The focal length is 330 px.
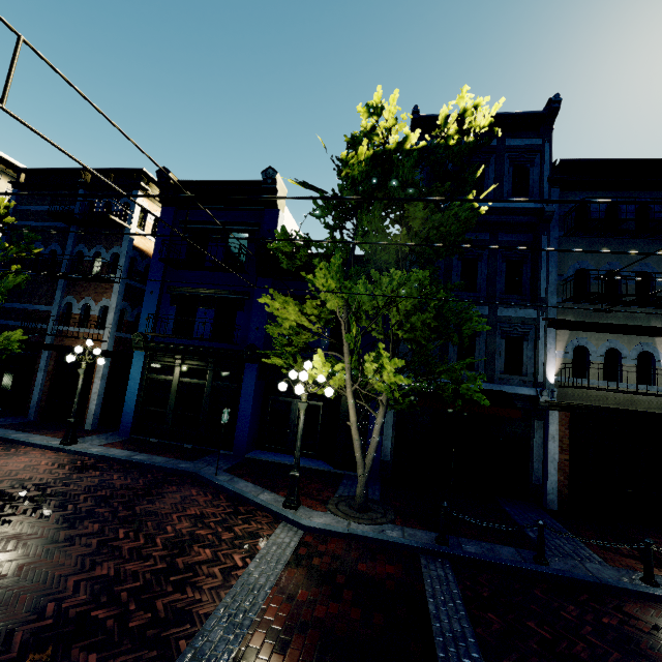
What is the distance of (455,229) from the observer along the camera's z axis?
8.87 m

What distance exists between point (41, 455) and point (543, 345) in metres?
17.0

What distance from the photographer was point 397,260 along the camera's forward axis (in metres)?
12.1

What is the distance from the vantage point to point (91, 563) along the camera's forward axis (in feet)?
18.2

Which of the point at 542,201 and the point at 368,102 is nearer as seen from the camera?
the point at 542,201

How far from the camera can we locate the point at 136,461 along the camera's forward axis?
10.5m

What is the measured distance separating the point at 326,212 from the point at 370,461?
7.33 m

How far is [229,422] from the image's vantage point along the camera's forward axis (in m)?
13.1

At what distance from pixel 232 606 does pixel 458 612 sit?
3571 millimetres

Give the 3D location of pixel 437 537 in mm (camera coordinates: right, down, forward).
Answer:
(2370, 4612, 7398)

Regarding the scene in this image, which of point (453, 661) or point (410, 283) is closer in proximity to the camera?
point (453, 661)

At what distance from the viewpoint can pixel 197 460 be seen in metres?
11.3

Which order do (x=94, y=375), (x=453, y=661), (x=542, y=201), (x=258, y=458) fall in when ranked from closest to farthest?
(x=542, y=201), (x=453, y=661), (x=258, y=458), (x=94, y=375)

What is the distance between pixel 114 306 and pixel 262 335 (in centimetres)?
723

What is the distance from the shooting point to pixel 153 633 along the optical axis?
4281 mm

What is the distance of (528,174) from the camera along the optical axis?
12727 millimetres

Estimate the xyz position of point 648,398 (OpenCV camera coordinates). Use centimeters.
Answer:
(1054, 225, 1100)

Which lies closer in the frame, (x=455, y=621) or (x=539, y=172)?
(x=455, y=621)

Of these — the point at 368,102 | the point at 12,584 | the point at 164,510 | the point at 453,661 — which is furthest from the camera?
the point at 368,102

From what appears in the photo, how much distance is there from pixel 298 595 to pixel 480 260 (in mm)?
12027

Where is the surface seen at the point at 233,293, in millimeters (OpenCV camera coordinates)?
(-4037, -1559, 13672)

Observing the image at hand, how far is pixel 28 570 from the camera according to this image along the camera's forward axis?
5195 mm

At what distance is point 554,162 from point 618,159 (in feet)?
6.54
